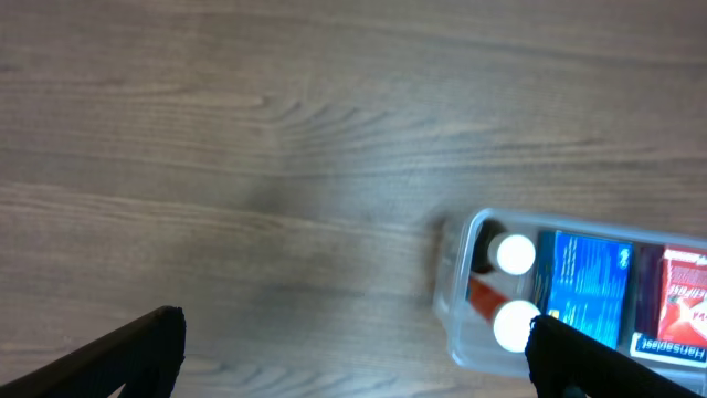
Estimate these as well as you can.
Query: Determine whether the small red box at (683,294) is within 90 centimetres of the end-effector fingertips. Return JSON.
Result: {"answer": true}
